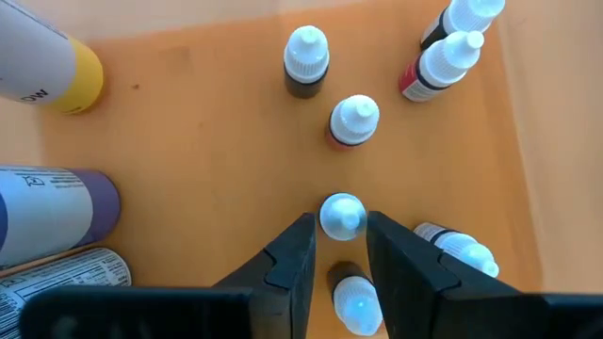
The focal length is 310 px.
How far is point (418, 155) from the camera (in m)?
0.150
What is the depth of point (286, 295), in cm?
5.5
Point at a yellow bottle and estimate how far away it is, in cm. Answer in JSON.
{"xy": [42, 64], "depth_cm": 11.2}
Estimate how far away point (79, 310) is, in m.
0.036
